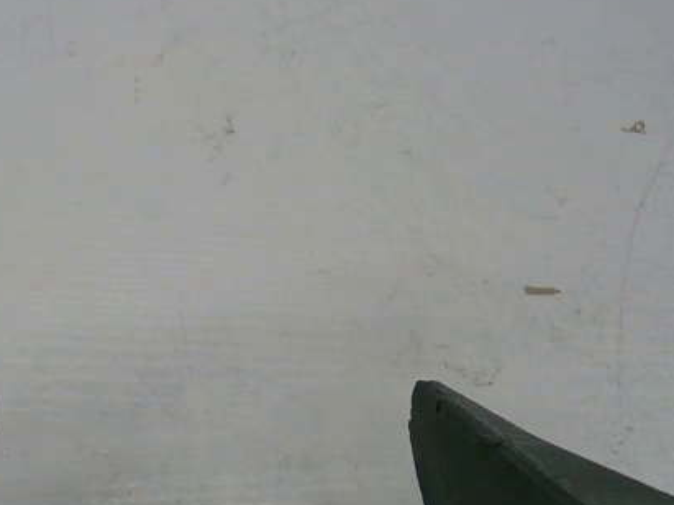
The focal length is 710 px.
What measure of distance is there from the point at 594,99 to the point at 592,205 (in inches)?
2.15

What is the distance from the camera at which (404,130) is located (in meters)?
0.281

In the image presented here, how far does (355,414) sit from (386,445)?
13mm

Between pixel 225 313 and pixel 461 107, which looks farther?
pixel 461 107

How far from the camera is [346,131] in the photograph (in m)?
0.275

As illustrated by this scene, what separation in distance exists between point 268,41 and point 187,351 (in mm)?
141

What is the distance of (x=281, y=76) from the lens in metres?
0.285

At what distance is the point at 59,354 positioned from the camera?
0.676ft

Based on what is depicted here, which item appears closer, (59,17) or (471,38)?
(59,17)

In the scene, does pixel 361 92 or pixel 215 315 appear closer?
pixel 215 315

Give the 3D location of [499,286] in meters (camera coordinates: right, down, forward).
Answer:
(0.053, 0.012, 0.250)

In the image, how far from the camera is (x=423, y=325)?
23.6cm

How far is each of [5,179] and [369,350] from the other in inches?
5.42

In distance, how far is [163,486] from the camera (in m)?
0.192

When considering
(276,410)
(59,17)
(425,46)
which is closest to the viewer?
(276,410)

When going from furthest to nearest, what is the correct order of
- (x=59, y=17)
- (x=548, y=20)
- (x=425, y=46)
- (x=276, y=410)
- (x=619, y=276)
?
(x=548, y=20), (x=425, y=46), (x=59, y=17), (x=619, y=276), (x=276, y=410)

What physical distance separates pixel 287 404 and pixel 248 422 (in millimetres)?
13

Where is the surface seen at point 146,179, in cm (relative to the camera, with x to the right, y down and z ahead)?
(-6.7, -2.6, 24.7)

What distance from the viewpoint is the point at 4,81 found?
0.259m

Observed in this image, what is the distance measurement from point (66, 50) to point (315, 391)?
16.8cm

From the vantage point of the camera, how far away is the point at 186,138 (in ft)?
0.851

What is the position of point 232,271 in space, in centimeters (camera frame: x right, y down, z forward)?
(-3.5, 0.6, 23.3)

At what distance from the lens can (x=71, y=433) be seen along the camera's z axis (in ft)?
0.636
